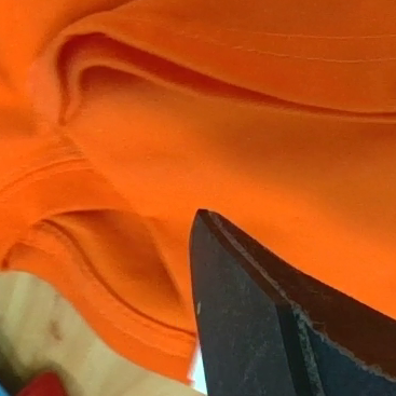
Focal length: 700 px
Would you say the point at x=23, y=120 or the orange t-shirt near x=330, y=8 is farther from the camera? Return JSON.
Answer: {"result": "point at x=23, y=120"}
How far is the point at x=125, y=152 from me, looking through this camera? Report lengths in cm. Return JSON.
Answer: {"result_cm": 22}
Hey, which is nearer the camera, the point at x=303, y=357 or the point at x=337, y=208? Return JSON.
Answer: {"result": "point at x=303, y=357"}
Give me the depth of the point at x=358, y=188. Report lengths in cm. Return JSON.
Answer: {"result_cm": 19}
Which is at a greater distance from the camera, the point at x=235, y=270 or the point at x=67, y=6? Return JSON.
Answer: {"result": "point at x=67, y=6"}
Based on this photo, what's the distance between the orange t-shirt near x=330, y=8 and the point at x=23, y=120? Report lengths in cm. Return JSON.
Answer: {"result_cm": 11}
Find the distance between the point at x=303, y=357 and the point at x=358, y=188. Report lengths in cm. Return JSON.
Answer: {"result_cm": 11}
